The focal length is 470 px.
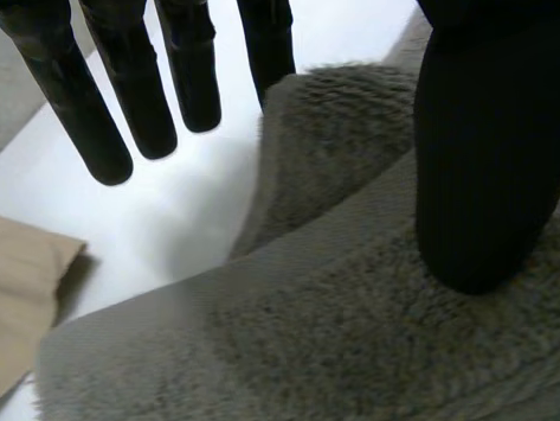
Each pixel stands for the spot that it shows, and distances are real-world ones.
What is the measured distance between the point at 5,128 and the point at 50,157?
0.631 ft

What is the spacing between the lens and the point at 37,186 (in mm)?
342

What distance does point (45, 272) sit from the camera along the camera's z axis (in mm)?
190

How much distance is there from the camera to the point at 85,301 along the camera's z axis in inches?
7.95

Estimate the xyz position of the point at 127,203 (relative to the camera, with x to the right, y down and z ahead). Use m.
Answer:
(-0.079, -0.004, 0.239)

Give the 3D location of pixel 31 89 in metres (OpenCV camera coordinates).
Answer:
(-0.280, -0.136, 0.521)

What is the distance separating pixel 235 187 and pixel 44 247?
85 mm

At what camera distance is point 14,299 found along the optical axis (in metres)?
0.193

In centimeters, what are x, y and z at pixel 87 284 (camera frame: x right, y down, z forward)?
(-8.9, 3.4, 21.0)

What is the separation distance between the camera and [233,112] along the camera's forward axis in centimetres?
23.9

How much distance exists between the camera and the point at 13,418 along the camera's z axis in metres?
0.178

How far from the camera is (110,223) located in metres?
0.234

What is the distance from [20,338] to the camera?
196mm

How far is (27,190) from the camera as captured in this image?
35.1cm
